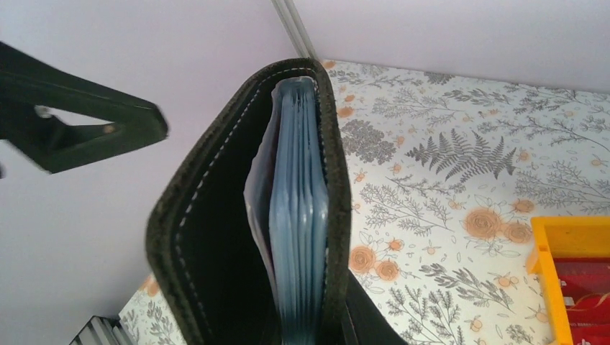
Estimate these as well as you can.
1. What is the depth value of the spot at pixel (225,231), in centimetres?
~7.2 centimetres
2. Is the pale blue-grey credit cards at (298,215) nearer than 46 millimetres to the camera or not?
no
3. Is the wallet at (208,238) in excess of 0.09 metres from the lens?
no
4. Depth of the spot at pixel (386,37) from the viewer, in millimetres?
~600 millimetres
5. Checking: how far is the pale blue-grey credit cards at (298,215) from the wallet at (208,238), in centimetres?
~2.1 centimetres
